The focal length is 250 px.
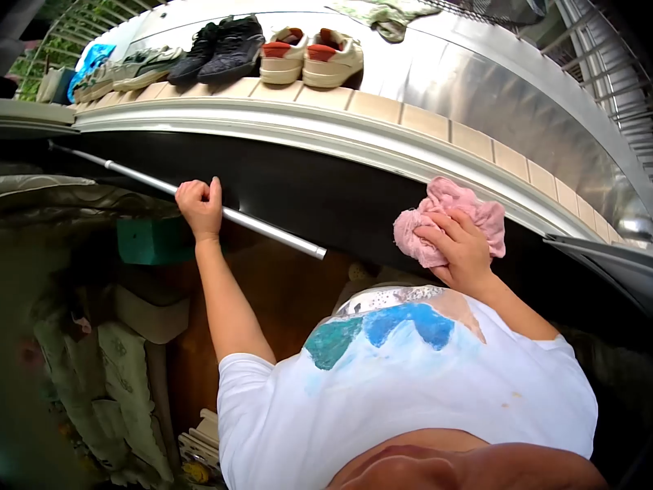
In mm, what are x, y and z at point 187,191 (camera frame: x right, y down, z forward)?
(-237, -95, 380)

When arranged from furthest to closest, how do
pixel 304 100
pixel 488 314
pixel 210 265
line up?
pixel 304 100
pixel 210 265
pixel 488 314

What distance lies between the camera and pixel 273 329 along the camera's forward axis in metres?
1.33

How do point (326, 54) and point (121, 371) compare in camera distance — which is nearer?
point (326, 54)

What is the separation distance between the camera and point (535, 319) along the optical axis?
0.29 m

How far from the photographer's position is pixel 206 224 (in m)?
0.38

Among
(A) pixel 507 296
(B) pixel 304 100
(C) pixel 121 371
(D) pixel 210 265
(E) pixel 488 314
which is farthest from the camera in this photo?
(C) pixel 121 371

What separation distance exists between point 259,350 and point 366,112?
465mm

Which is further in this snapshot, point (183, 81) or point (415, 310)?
point (183, 81)

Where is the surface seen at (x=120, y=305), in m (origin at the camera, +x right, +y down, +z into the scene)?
(-1.249, 0.359, 1.112)

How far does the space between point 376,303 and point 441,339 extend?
0.500 feet

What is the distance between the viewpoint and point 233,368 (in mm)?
294

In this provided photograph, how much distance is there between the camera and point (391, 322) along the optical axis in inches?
10.74

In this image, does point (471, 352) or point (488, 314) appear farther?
point (488, 314)

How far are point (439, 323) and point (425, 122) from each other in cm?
37.7

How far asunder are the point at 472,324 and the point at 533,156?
166.2cm

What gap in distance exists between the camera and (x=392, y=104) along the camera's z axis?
445 millimetres

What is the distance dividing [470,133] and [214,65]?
0.58 meters

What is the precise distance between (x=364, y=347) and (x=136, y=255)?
103.7 cm

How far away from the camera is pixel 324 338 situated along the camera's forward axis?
28.9cm

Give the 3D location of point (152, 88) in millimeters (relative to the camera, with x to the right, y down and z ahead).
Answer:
(-493, -464, 492)

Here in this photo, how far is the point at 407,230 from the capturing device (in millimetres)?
349

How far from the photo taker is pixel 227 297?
36.0 cm
